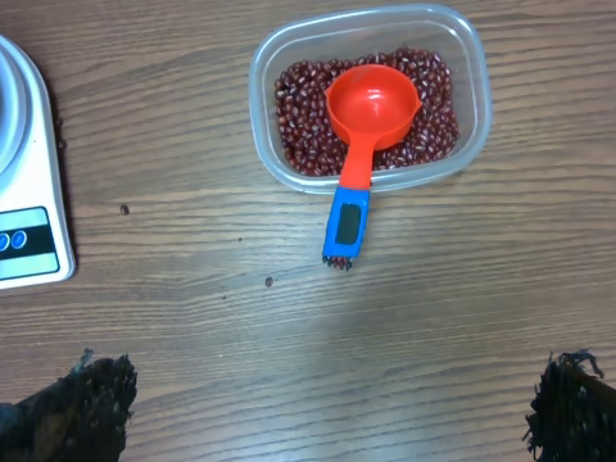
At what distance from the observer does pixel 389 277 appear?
0.346 m

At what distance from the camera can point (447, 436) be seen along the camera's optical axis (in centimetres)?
34.1

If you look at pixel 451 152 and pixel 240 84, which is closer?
pixel 451 152

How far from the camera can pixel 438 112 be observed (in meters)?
0.311

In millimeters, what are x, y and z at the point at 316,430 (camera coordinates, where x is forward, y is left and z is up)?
(352, -8, -168)

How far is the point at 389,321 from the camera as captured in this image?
34.6 cm

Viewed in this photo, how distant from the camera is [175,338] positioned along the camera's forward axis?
1.194ft

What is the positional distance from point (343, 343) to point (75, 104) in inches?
12.15

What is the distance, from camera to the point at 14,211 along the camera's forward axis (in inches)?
13.97

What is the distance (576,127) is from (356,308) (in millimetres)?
239

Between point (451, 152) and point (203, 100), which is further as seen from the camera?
point (203, 100)

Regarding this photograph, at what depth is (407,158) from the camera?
31.5 centimetres

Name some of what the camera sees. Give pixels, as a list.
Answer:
- clear tub (471,77)

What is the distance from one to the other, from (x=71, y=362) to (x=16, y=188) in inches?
6.03

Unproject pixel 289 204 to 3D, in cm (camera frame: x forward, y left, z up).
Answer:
(35.4, 1.5, 2.2)

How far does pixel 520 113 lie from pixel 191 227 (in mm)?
293

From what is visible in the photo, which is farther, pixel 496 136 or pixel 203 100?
pixel 203 100

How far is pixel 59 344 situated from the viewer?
1.228 ft
